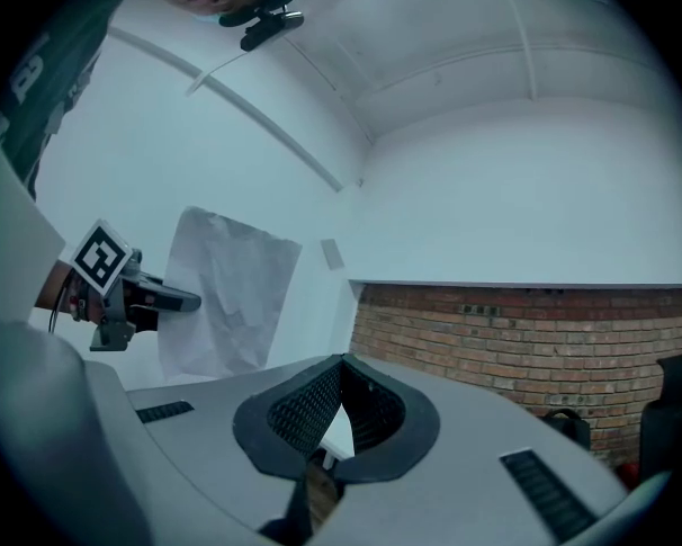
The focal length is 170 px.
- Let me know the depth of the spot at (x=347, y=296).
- 46.4 inches.
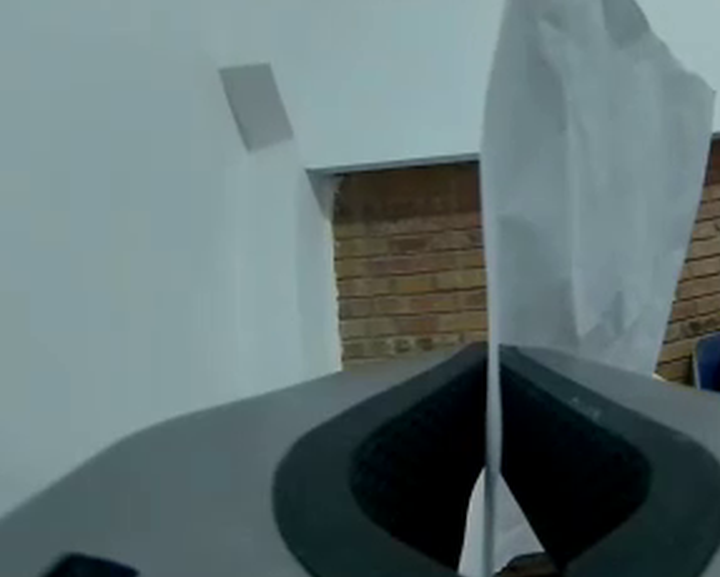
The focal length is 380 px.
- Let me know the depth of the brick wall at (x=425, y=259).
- 43.0 inches.
